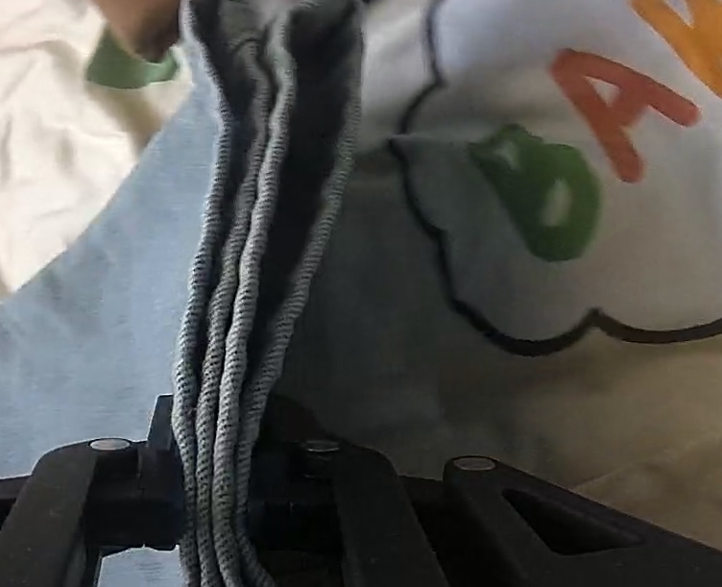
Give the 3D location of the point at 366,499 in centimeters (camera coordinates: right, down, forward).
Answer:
(0.1, 2.6, 8.8)

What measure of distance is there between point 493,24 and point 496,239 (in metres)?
0.06

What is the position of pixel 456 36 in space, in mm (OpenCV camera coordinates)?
(31, -76, 205)

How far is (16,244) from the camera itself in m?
0.36

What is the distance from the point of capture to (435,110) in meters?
0.21

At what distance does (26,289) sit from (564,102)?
0.27 m

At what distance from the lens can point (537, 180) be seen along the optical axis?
7.81 inches

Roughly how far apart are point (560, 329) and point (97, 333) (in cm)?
20.1

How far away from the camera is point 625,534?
78 millimetres

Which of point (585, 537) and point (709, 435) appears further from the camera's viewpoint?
point (709, 435)

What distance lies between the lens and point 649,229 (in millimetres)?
181

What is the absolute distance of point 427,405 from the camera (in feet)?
0.71

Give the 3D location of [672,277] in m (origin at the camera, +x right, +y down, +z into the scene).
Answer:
(0.082, -0.003, 0.177)

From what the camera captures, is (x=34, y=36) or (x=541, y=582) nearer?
(x=541, y=582)

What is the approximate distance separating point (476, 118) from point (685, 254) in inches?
2.90

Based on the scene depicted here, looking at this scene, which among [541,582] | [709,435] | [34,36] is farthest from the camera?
[34,36]

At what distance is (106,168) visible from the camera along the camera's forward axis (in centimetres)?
31.8

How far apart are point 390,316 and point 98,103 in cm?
19.0

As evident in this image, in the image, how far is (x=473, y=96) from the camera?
20.8cm

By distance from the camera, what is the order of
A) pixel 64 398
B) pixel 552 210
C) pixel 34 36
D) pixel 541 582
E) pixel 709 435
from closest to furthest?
pixel 541 582 → pixel 709 435 → pixel 552 210 → pixel 64 398 → pixel 34 36

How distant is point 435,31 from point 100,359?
200mm

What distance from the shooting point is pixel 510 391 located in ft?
0.66

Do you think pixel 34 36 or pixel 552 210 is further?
pixel 34 36
